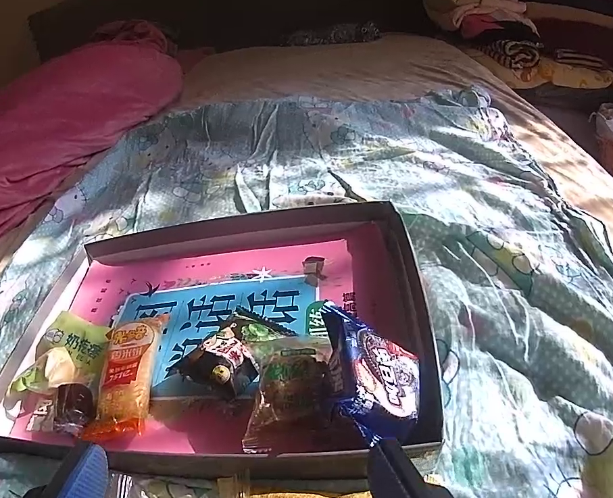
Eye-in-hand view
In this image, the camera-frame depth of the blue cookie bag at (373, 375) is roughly 7.4 inches.
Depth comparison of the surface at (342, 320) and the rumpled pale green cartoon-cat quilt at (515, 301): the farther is the rumpled pale green cartoon-cat quilt at (515, 301).
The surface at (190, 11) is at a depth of 70.6 inches.
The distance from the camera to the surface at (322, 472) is 7.2 inches.
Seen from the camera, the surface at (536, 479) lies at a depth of 6.7 inches.
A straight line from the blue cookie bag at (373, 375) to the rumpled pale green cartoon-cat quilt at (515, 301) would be 5.6 inches long.
